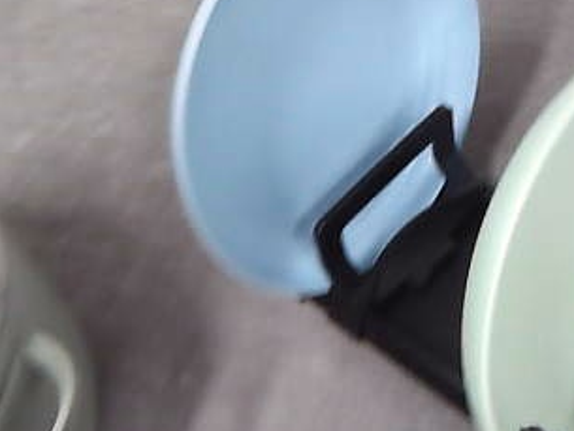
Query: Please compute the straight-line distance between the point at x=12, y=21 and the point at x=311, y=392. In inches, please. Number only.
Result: 17.0
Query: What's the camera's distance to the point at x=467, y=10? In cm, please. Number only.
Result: 46.6
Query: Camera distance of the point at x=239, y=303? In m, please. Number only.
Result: 0.499
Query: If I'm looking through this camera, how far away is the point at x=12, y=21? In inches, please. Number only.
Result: 27.9
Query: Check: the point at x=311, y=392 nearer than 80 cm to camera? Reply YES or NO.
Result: YES
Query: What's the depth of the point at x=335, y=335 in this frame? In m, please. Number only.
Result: 0.476
